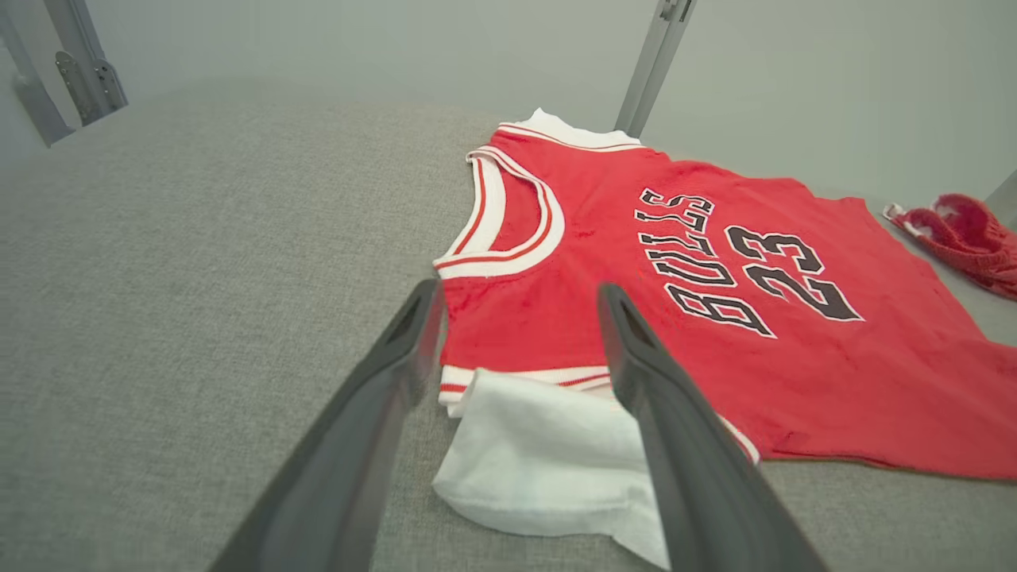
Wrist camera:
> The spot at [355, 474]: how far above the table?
Around 10.4 centimeters
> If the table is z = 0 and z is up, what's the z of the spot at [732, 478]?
Around 11.9 centimeters
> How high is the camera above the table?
Around 17.5 centimeters
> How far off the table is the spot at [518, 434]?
Around 3.1 centimeters
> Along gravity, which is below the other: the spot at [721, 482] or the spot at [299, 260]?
The spot at [299, 260]
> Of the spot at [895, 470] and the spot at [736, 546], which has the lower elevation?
The spot at [895, 470]
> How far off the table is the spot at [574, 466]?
Around 1.7 centimeters
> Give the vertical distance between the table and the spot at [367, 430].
Around 10.4 centimeters
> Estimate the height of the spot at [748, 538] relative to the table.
Around 12.0 centimeters
